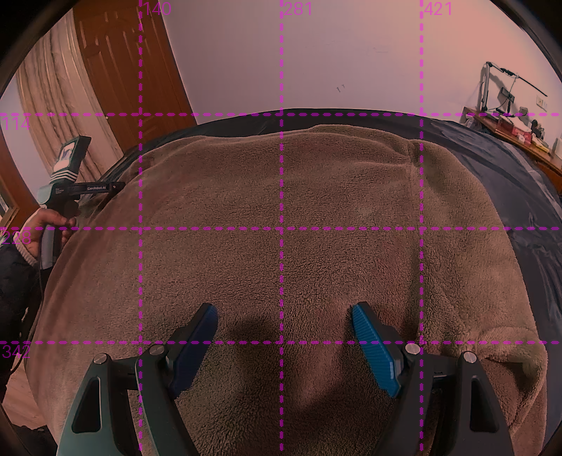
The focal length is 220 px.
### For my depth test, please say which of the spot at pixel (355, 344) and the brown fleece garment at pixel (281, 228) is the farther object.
brown fleece garment at pixel (281, 228)

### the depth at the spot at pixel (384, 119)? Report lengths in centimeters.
32.6

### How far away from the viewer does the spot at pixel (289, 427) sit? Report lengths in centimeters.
8.0

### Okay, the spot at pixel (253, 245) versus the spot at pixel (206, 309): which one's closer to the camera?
spot at pixel (206, 309)

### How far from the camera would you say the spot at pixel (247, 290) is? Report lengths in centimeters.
13.4

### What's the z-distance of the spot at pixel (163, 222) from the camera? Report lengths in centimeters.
19.4

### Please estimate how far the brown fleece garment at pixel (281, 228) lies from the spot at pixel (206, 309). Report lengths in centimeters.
8.4

